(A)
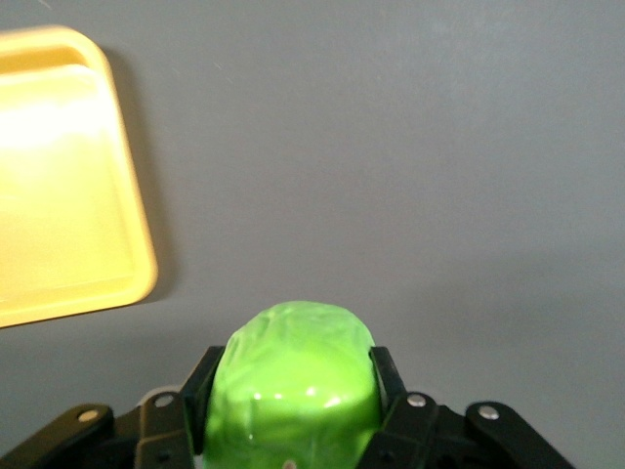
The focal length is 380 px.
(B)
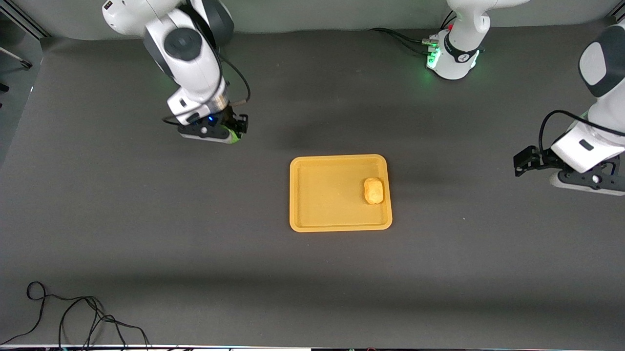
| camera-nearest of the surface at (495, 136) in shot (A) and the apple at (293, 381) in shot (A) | apple at (293, 381) in shot (A) |
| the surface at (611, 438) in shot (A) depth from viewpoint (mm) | 478 |
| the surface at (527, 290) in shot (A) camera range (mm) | 443 |
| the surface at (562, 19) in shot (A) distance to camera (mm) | 399 |
